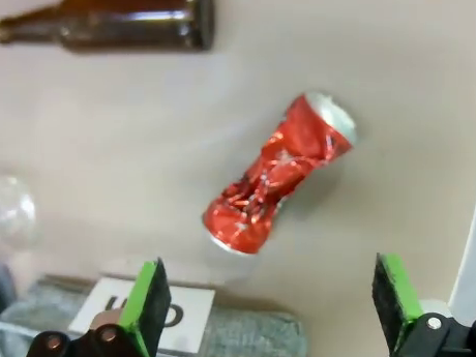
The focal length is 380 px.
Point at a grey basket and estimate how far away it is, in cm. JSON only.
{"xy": [239, 346], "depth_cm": 26.2}
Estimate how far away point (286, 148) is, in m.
0.25
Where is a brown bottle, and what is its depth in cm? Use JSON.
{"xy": [110, 17], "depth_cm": 24.3}
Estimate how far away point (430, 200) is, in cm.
29.4
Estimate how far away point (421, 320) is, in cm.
9.0
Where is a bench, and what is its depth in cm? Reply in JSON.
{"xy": [84, 132], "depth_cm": 30.5}
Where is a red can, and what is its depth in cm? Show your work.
Pixel: (277, 176)
Edge pixels: (215, 242), (339, 105)
Apparent span = √((339 - 215)² + (242 - 105)²) = 185 px
True span ≈ 12.6 cm
Distance = focal length · true span / apparent span = 380 · 12.6 / 185 = 25.9 cm
